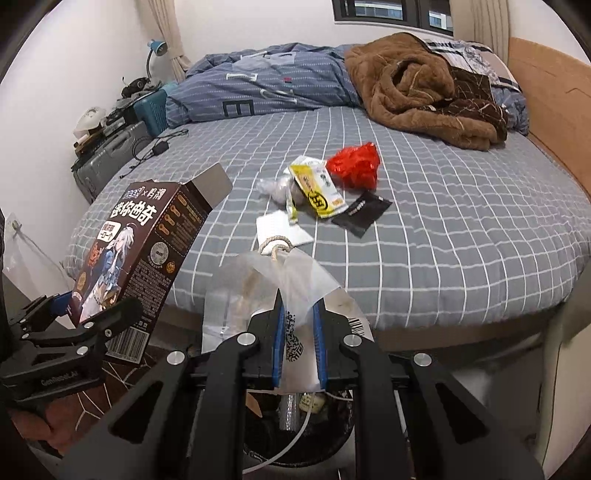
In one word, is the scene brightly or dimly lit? Brightly
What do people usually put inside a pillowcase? A pillow
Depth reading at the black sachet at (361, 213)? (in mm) 385
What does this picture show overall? A bedroom with a grey checked bed holding packets and bedding, while black gripper arms hold a whitish bag and a printed box in the foreground.
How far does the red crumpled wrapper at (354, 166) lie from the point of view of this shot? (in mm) 387
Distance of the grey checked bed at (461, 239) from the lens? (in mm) 328
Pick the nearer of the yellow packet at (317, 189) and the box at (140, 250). box
